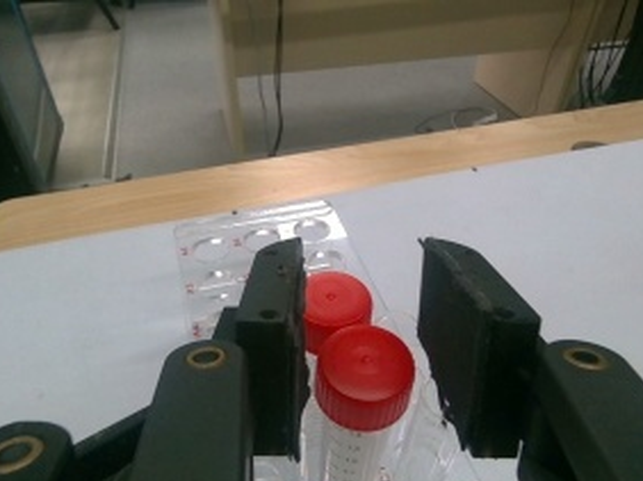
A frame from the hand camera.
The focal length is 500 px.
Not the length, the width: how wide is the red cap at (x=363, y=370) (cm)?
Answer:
1.9 cm
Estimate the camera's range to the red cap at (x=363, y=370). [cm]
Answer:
9.4 cm
